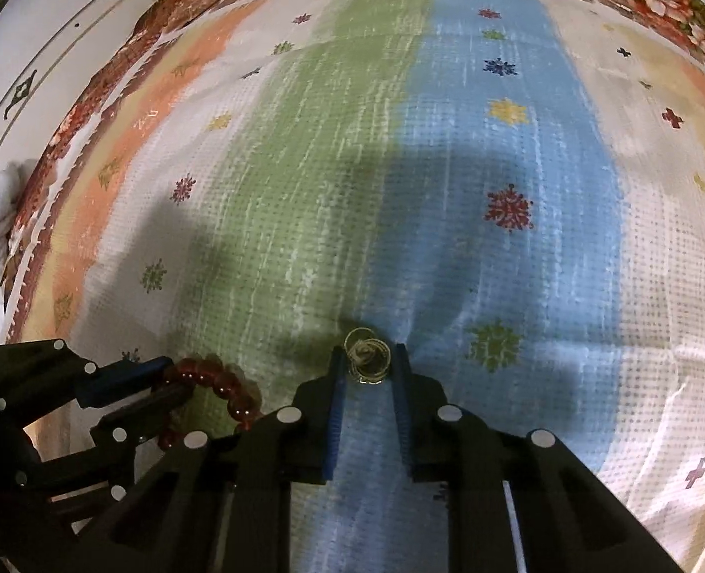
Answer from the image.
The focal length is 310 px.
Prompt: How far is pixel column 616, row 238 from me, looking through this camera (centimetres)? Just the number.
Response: 9.9

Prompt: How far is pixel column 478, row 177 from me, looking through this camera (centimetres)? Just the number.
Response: 12.5

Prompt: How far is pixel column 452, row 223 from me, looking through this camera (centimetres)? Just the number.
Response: 12.2

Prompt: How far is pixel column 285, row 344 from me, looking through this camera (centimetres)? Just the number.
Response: 12.6

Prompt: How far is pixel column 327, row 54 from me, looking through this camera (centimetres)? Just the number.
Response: 18.5

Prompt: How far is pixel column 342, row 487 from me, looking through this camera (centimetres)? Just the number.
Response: 10.3

